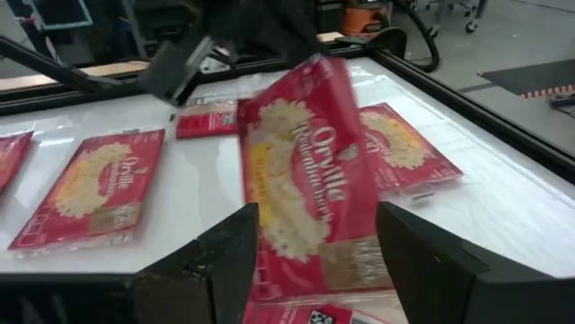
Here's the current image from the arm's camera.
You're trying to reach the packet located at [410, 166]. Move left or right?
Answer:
Right.
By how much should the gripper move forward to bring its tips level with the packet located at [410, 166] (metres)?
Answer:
About 0.185 metres.
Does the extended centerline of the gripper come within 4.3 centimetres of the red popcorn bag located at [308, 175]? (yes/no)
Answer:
Yes.
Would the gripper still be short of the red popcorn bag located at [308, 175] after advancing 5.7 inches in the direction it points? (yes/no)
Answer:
No.
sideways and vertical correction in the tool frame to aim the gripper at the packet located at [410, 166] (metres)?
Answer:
0.114 metres right; 0.052 metres down.
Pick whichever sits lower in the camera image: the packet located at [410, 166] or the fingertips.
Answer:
The fingertips.
